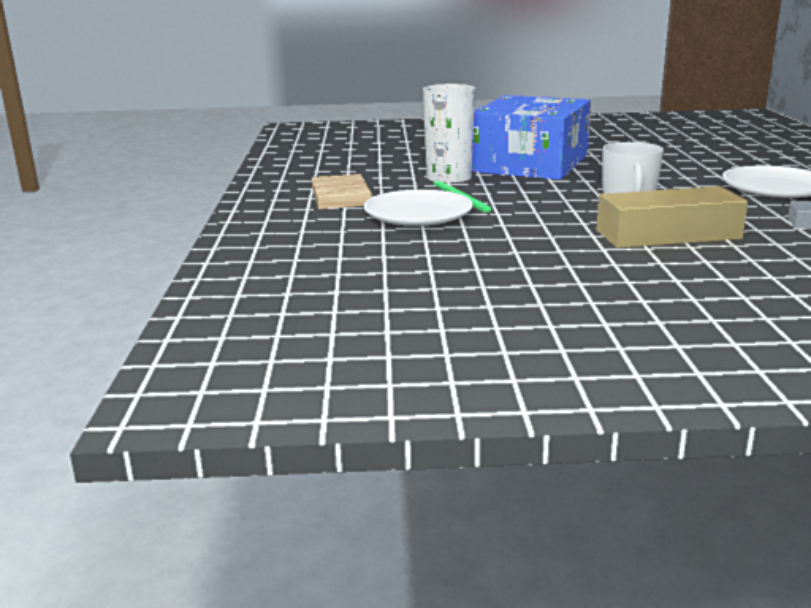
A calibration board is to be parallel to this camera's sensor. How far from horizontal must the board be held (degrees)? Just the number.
67
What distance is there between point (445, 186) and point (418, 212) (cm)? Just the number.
14.5
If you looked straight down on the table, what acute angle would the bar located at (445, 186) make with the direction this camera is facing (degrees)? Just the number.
23
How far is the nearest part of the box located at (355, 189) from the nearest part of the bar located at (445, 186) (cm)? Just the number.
11.5
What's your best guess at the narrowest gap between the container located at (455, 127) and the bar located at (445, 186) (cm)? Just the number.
0.9
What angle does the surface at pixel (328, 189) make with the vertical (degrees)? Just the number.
89
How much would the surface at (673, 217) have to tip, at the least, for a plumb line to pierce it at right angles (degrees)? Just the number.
90
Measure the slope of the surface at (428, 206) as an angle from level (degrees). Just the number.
2
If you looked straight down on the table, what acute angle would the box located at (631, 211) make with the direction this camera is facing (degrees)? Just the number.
82
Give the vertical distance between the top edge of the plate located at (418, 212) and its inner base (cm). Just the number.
1.3
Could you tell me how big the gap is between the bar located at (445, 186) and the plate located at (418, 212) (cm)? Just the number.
1.9
